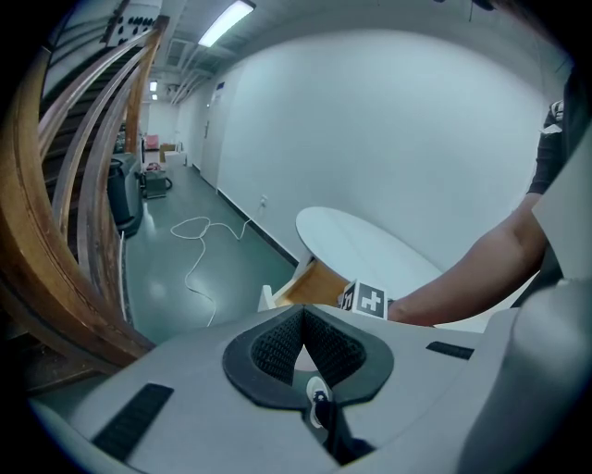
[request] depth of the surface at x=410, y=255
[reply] The camera is 23.6 inches from the surface at x=410, y=255.
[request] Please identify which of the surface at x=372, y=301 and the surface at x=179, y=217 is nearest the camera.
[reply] The surface at x=372, y=301 is closer to the camera.
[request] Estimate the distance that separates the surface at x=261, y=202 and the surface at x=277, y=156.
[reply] About 19.4 inches, straight-line.
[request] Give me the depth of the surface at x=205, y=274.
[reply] Approximately 37.6 inches.
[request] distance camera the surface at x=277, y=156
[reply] Close to 45.5 inches.
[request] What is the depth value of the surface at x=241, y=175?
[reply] Looks like 60.6 inches.
